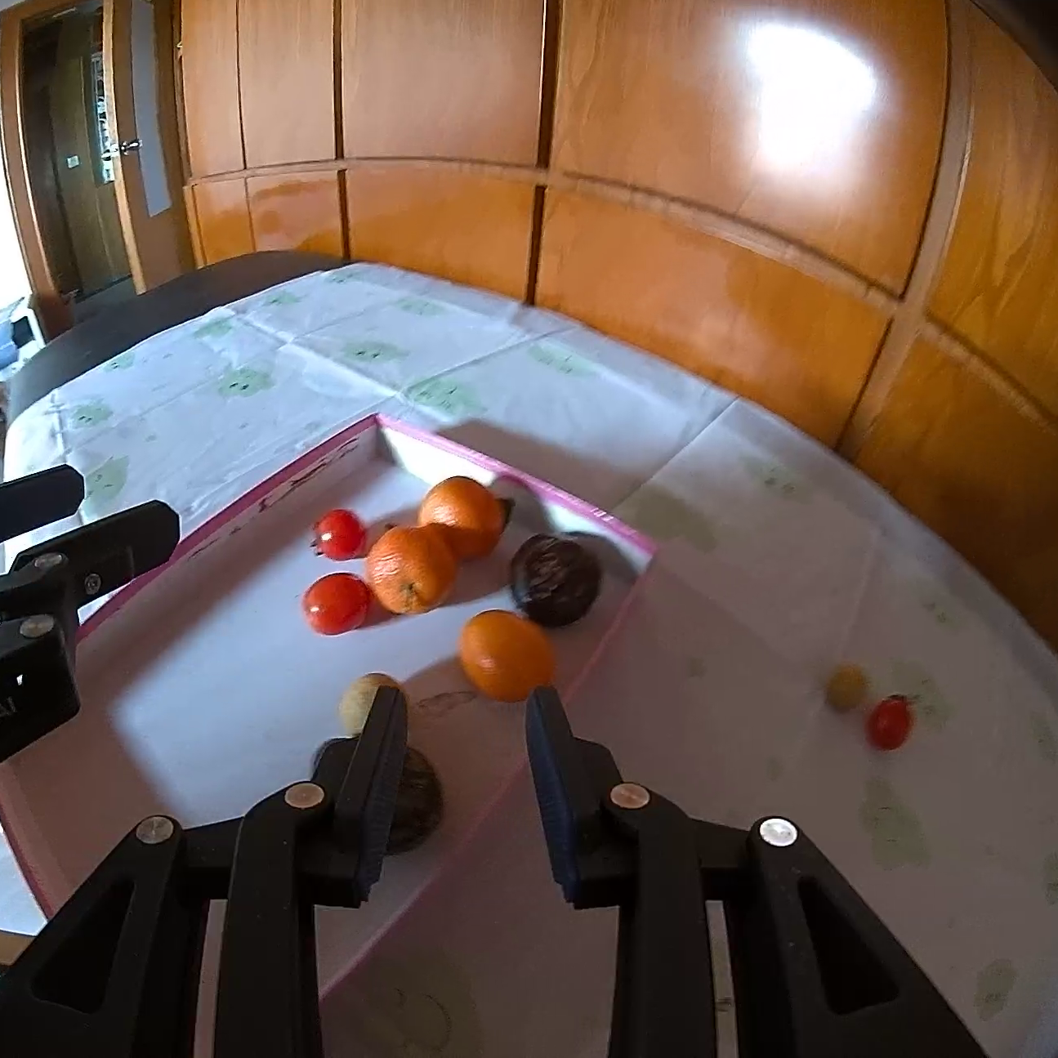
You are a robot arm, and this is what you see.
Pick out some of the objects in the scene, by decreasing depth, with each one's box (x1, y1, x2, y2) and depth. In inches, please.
1. red cherry tomato: [312, 508, 367, 560]; 9.4 in
2. orange fruit: [418, 476, 509, 560]; 9.1 in
3. dark brown round object: [511, 534, 602, 627]; 8.6 in
4. red cherry tomato: [302, 573, 372, 635]; 8.3 in
5. orange fruit: [364, 525, 457, 614]; 8.3 in
6. small beige ball: [825, 664, 869, 712]; 7.8 in
7. orange fruit: [458, 609, 555, 703]; 7.4 in
8. small beige ball: [338, 672, 403, 737]; 7.1 in
9. dark brown round object: [386, 748, 444, 855]; 5.8 in

